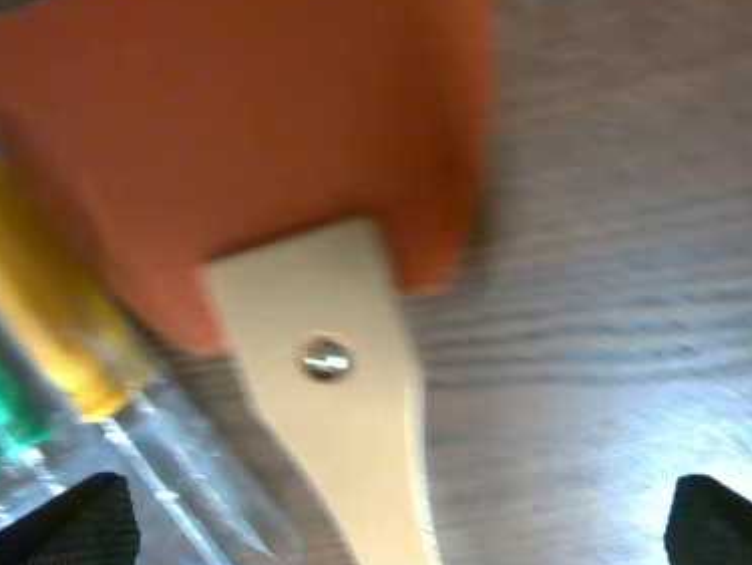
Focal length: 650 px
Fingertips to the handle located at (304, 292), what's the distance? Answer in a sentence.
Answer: The gap is 45 mm.
